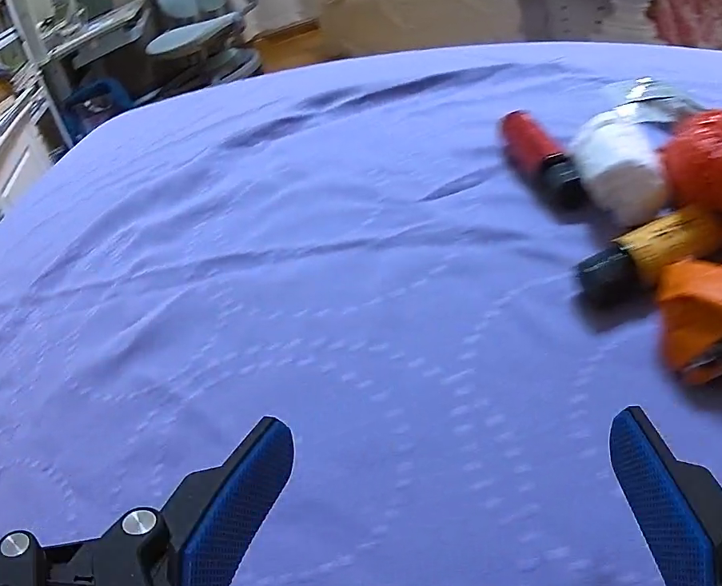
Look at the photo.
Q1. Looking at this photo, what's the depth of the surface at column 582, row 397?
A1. 153 millimeters

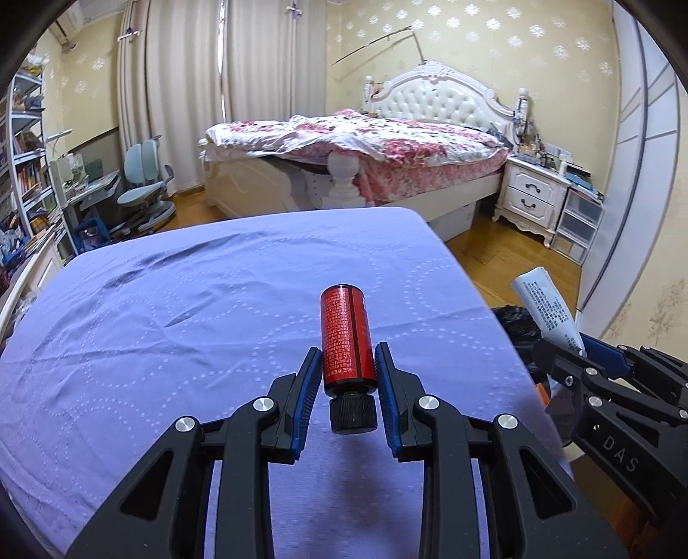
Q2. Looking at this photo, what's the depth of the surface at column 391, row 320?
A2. 230 millimeters

